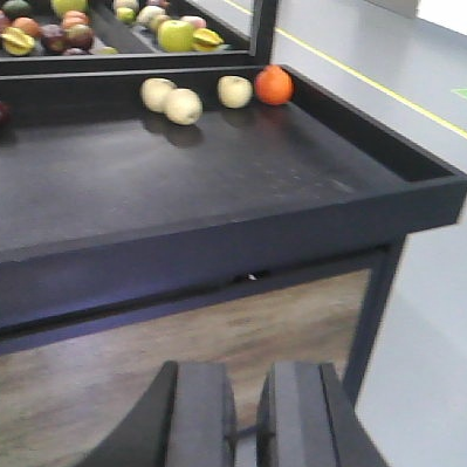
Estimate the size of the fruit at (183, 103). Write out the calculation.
True size ≈ 7.9 cm
Opposite edges: (183, 88), (183, 124)
Apparent size = 124 - 88 = 36 px
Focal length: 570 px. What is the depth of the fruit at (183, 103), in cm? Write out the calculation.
Distance from the camera = focal length * true size / apparent size = 570 * 7.9 / 36 = 125.1 cm
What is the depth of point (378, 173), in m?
1.180
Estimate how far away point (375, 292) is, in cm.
121.5
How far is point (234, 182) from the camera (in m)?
1.099
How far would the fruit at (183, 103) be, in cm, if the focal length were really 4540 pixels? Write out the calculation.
Distance from the camera = focal length * true size / apparent size = 4540 * 7.9 / 36 = 996.3 cm
